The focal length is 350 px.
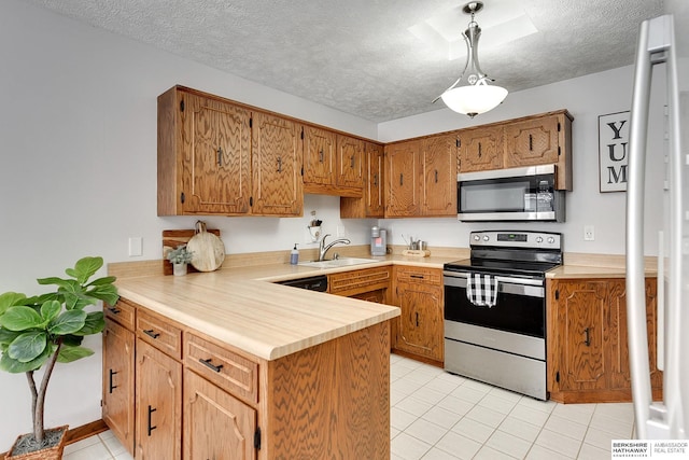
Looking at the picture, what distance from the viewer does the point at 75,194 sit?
81.9 inches

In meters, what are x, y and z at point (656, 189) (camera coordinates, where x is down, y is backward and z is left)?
(-0.07, -0.64, -0.57)

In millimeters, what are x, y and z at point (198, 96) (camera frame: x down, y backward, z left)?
(-879, -2293, 960)

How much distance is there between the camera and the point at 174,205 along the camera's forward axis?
7.24 ft

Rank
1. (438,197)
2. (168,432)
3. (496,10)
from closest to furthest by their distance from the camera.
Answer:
(168,432) < (496,10) < (438,197)

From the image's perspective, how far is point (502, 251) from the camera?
3172 millimetres

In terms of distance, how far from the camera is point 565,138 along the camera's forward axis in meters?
2.74

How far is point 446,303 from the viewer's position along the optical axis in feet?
9.68

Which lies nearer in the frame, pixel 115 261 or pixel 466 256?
pixel 115 261

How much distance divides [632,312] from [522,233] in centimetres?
265

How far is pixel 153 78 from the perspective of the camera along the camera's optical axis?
239cm

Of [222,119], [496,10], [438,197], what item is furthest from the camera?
[438,197]

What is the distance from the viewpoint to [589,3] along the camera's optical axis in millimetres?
1899

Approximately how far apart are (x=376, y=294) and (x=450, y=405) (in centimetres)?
114

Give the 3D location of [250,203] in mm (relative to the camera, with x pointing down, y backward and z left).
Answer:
(-201, -2598, 702)

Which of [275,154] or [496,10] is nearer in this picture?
[496,10]

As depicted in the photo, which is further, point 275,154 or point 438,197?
point 438,197

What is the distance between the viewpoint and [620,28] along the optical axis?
215cm

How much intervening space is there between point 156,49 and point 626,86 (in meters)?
3.48

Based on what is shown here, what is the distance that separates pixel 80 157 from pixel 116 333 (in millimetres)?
1072

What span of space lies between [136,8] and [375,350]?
2235 mm

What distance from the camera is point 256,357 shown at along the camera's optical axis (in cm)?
105

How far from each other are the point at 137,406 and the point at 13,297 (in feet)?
2.48
